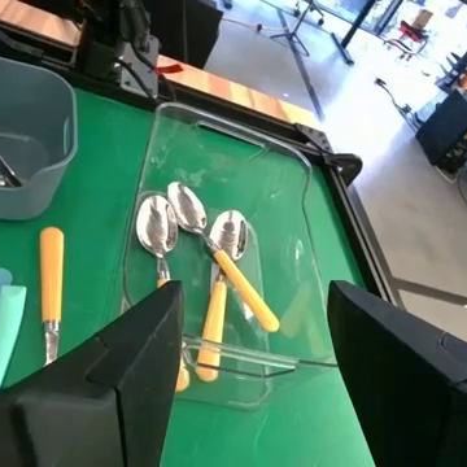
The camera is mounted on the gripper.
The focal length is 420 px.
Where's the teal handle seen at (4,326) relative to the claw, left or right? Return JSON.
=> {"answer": "left"}
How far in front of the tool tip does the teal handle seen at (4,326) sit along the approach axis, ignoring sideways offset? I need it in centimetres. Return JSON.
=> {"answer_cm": 15.6}
